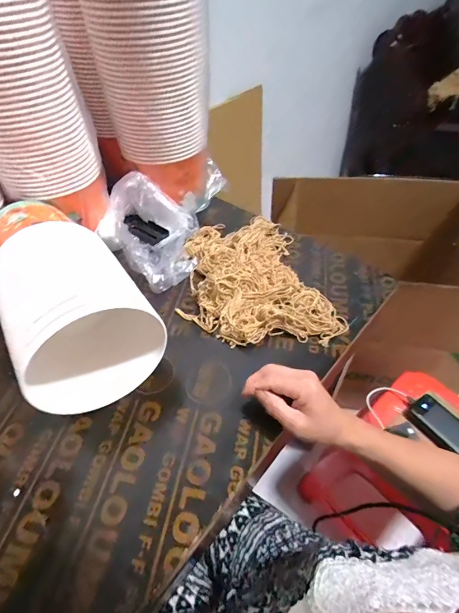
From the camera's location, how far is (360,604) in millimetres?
230

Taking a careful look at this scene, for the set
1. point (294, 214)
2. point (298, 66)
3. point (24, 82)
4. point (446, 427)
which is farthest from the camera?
point (294, 214)

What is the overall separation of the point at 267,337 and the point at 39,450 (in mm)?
336

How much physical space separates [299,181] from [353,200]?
0.197 meters

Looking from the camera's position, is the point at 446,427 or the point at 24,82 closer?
the point at 24,82

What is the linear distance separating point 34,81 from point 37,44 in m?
0.047

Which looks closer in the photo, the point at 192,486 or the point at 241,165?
the point at 192,486

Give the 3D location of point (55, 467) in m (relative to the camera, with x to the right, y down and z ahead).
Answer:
(-0.206, 0.190, 0.381)

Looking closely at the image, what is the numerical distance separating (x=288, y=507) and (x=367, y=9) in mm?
1231

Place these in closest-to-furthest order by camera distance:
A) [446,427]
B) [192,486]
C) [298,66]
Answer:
[192,486]
[446,427]
[298,66]

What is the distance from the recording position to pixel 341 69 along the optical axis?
839 mm

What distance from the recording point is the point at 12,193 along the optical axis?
20.94 inches

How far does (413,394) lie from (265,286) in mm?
503

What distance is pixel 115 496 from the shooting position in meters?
0.357

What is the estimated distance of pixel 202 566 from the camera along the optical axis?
53.5cm

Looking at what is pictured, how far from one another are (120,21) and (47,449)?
0.608 meters

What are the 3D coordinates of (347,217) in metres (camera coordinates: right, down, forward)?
(0.440, -0.334, 1.203)

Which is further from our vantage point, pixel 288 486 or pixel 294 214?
pixel 294 214

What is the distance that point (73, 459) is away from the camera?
388mm

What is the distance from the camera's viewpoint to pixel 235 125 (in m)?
1.513

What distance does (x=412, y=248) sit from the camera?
1.221m

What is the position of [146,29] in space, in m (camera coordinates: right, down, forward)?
(-0.124, -0.416, 0.484)

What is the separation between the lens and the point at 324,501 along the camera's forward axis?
3.296 feet
